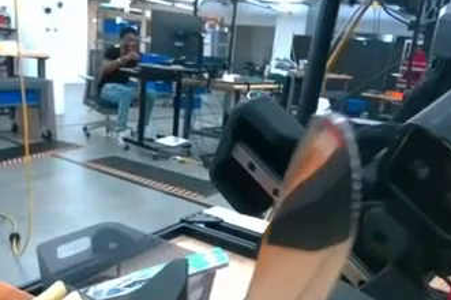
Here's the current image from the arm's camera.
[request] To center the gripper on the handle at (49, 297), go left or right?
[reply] I'm going with left.
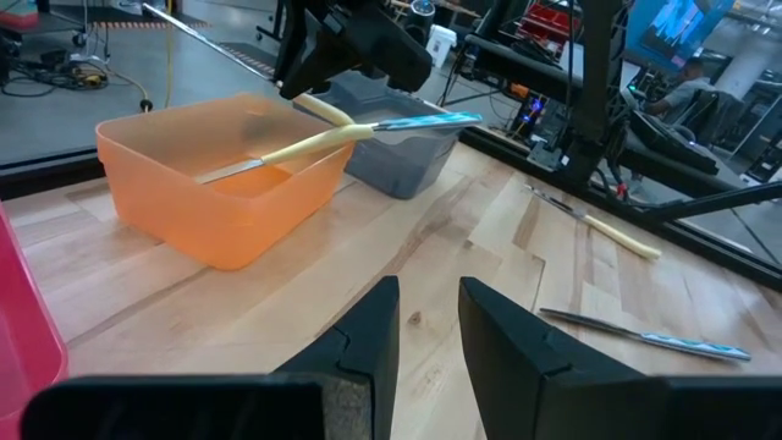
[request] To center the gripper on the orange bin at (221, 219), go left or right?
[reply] I'm going with left.
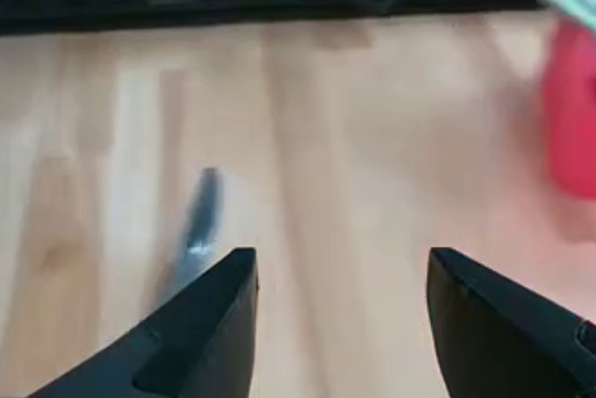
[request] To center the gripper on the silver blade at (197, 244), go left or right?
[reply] I'm going with left.
